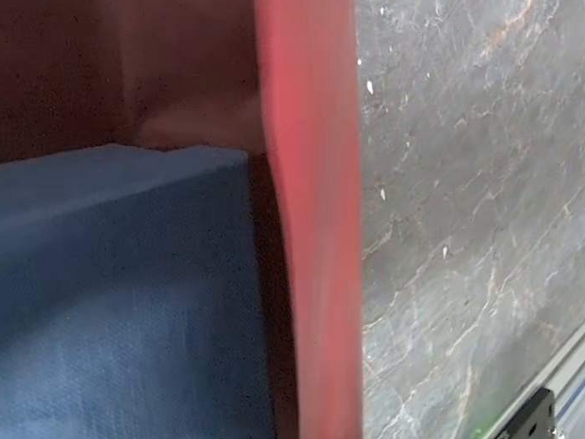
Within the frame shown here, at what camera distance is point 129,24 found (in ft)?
0.65

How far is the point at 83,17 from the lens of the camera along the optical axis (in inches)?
7.35

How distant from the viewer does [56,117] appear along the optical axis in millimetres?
187

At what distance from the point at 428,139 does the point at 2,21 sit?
0.24 m

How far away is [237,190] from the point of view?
0.483ft

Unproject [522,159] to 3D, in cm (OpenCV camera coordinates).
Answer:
(17.8, -4.5, 42.9)

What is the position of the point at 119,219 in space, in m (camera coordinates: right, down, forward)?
(-0.038, -0.001, 0.127)

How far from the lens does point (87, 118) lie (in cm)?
19.4

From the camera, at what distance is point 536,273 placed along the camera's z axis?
47.8cm

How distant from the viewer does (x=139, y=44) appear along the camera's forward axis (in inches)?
7.92

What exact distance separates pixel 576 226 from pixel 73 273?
1.693ft

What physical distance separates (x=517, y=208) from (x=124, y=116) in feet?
1.09

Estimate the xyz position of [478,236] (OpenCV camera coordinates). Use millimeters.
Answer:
(132, 9, 398)

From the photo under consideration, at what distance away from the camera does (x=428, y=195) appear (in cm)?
34.6

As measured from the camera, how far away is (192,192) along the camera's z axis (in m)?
0.14

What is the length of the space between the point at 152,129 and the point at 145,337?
9.3cm

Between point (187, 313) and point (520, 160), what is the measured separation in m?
0.35

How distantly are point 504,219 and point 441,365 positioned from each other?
11.5 centimetres

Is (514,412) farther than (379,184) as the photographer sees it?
Yes
